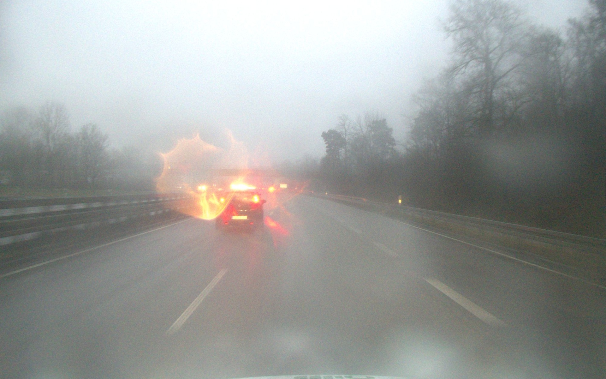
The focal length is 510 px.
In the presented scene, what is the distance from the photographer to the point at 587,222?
2119 cm

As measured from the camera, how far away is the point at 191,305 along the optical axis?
6635 mm

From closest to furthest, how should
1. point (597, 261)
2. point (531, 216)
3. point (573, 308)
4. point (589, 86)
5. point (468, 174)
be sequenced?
point (573, 308), point (597, 261), point (589, 86), point (531, 216), point (468, 174)

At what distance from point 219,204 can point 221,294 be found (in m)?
8.98

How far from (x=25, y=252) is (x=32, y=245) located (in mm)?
350

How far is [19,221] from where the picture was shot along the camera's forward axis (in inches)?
454

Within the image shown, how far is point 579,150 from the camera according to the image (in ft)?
77.7

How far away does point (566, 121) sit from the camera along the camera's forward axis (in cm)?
2427

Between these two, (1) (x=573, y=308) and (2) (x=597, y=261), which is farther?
(2) (x=597, y=261)

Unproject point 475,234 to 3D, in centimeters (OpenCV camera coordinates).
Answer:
(607, 167, 1850)

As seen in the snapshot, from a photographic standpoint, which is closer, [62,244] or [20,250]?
[20,250]

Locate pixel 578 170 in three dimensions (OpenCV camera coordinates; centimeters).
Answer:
(1275, -74, 2401)

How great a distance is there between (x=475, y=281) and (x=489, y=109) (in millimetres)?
33539

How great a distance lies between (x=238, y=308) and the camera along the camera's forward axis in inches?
256

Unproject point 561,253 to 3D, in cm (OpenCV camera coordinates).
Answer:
(650, 163, 1305)

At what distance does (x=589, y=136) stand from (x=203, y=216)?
1758cm

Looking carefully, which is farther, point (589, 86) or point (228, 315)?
point (589, 86)

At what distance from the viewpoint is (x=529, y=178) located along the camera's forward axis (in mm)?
28476

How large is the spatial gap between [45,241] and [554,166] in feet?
71.6

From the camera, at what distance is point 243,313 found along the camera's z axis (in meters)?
6.36

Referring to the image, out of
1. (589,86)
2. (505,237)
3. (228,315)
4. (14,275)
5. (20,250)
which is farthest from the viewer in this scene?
(589,86)

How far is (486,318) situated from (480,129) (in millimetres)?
31260

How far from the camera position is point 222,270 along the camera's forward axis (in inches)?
370
